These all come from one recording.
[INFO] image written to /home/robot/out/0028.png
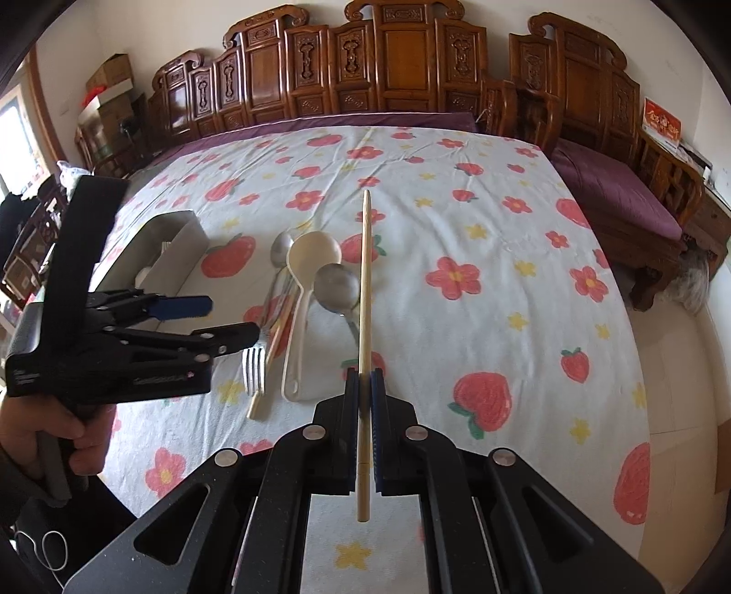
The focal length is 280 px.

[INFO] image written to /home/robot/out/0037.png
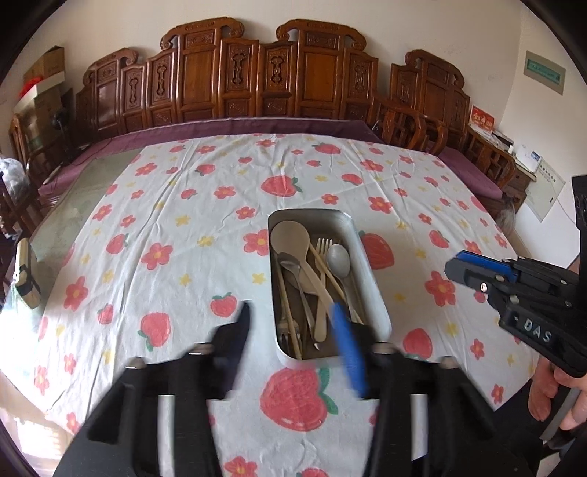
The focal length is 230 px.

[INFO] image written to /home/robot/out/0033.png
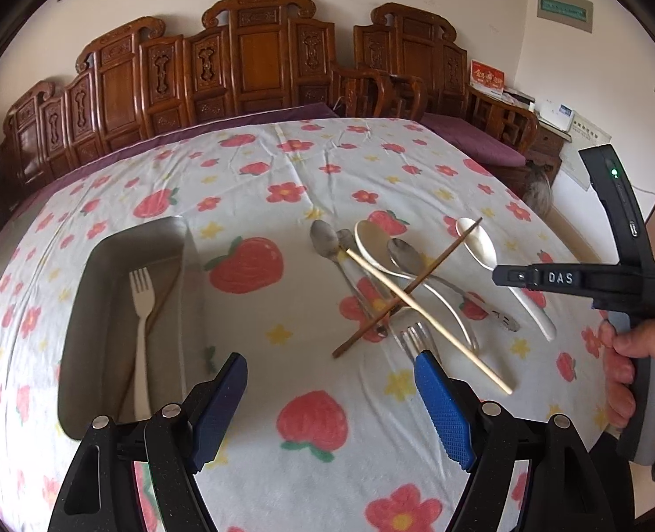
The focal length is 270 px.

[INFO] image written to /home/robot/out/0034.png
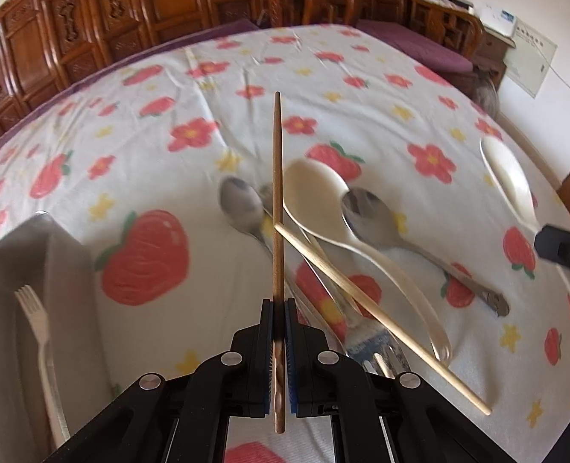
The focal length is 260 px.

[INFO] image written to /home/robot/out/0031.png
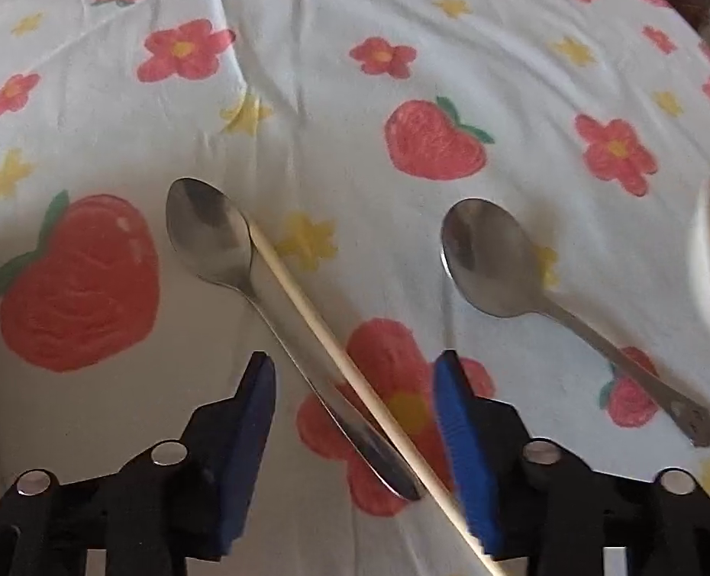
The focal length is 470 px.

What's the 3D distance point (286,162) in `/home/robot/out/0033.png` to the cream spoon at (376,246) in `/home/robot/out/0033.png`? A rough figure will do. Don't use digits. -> twenty-six centimetres
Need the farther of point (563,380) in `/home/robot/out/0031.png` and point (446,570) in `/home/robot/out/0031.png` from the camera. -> point (563,380) in `/home/robot/out/0031.png`
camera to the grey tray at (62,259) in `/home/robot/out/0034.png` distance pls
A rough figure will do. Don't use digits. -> thirteen centimetres
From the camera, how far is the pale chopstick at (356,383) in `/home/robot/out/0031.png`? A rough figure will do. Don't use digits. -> sixteen centimetres
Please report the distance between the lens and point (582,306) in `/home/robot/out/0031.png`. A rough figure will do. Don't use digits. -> eighteen centimetres
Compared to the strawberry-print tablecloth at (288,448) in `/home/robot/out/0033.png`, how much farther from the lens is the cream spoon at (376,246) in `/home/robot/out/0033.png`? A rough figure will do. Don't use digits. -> eleven centimetres
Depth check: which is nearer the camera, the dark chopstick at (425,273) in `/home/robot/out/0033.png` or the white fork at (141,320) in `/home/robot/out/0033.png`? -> the white fork
